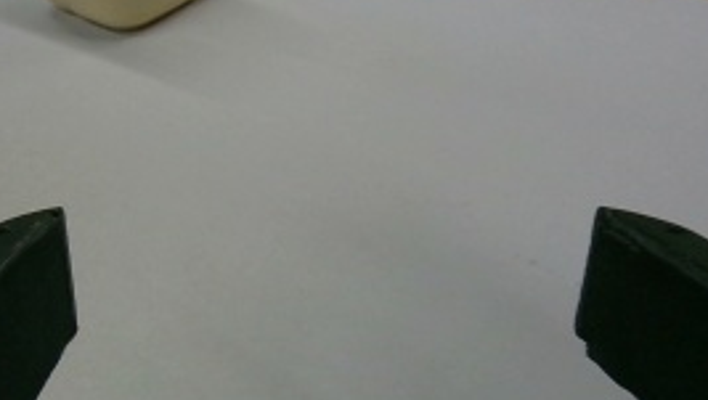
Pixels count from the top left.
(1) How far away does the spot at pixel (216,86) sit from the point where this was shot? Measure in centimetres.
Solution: About 26.1 cm.
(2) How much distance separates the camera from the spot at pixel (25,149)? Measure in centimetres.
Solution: That's 22.3 cm.
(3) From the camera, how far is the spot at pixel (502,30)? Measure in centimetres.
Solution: Its depth is about 30.7 cm.
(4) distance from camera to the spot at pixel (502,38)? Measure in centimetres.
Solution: Roughly 30.1 cm.
